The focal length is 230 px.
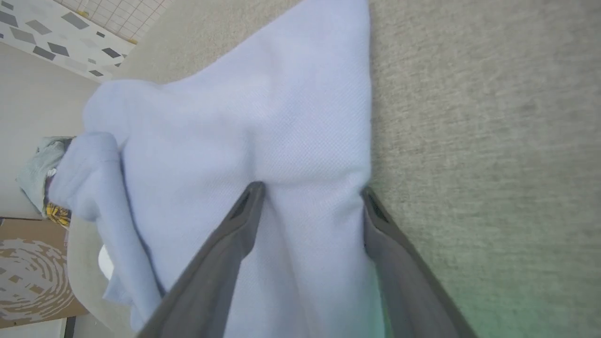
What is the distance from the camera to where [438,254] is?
77 mm

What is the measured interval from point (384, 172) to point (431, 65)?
44 millimetres

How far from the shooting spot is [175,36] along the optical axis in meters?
0.215

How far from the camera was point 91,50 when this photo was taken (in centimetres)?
112.0

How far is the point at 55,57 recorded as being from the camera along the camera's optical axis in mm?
1136

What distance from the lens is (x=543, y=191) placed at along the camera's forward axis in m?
0.063

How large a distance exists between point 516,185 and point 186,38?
240mm

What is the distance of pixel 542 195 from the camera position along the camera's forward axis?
6.3cm

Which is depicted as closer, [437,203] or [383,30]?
[437,203]

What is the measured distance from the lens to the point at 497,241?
0.068 metres

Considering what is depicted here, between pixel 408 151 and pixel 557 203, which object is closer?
pixel 557 203

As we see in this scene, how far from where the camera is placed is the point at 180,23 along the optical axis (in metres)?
0.215

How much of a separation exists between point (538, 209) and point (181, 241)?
171 millimetres

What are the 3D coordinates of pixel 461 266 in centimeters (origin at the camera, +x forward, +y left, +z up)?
(7.2, -5.1, -3.1)

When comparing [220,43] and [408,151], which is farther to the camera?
[220,43]

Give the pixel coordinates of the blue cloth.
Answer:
[263,117]

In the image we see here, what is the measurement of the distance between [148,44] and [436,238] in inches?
13.02

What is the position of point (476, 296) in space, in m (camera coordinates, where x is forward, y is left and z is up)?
(0.070, -0.054, -0.040)
